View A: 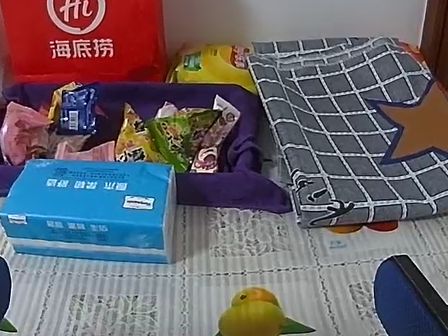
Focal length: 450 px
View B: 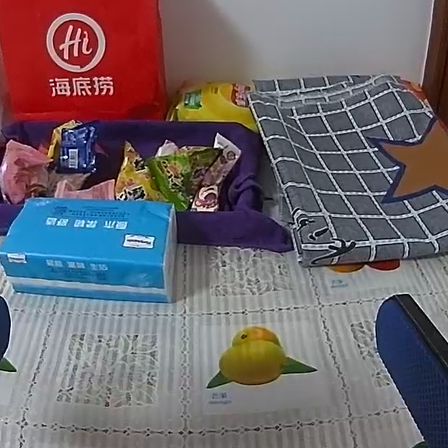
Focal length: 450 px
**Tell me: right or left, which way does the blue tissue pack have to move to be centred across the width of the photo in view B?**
Right

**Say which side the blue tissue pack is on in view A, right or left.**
Left

